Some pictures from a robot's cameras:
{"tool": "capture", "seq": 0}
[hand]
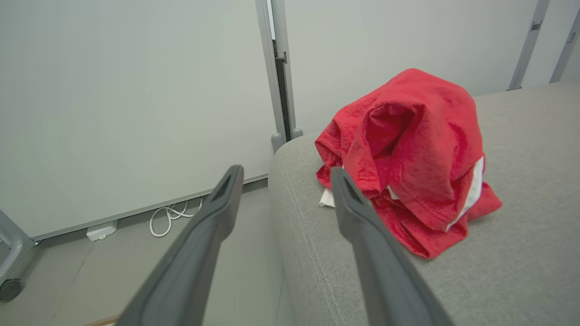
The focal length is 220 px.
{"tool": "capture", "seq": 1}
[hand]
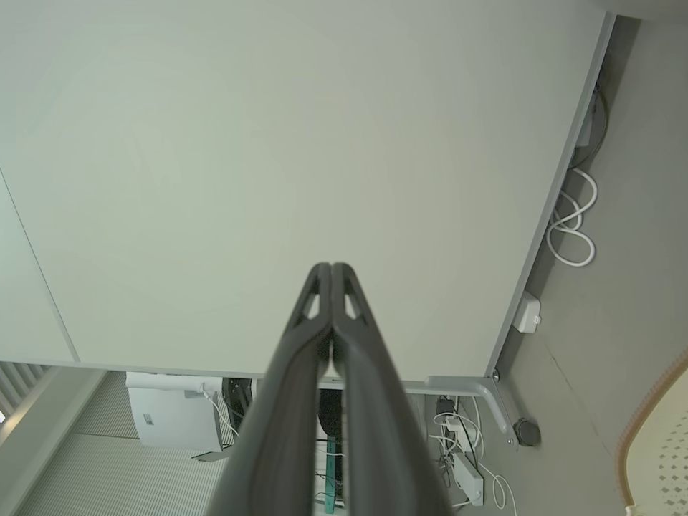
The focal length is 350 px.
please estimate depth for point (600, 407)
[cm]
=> 67.2 centimeters
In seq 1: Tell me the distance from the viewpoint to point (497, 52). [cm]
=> 60.1 centimeters
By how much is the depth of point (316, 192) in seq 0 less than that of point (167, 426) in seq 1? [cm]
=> 89.1 centimeters
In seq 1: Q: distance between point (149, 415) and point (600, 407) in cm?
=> 133.0 centimeters
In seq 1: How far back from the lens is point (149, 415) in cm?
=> 120.9 centimeters
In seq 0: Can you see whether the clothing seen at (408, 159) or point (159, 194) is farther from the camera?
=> Point (159, 194)
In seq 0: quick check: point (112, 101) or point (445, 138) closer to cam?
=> Point (445, 138)
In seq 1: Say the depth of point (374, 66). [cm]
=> 61.0 centimeters
